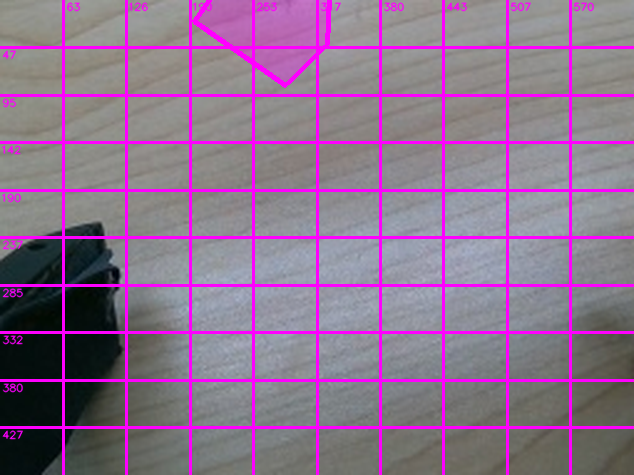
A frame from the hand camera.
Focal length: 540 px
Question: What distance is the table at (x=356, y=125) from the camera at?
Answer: It's 124 millimeters away.

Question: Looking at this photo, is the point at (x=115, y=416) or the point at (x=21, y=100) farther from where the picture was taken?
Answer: The point at (x=21, y=100) is deeper.

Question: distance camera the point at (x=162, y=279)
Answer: The point at (x=162, y=279) sits about 110 millimeters away.

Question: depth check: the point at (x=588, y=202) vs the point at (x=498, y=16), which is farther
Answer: Looks like the point at (x=498, y=16).

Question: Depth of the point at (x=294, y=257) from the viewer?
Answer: I'd say 112 millimeters.

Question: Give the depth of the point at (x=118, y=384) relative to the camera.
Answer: The camera is 101 millimeters from the point at (x=118, y=384).

